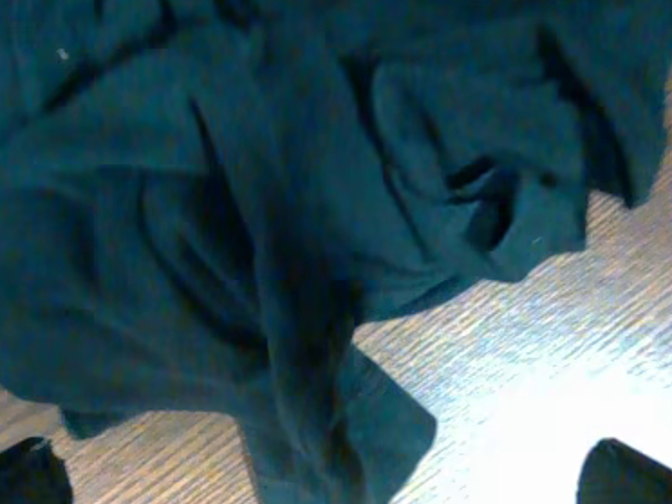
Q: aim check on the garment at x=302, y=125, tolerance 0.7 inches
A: no
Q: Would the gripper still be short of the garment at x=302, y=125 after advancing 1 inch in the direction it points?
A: yes
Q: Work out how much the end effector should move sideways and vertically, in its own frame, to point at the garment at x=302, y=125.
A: left by 0.2 inches; up by 1.7 inches
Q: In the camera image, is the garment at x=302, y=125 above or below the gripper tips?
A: above
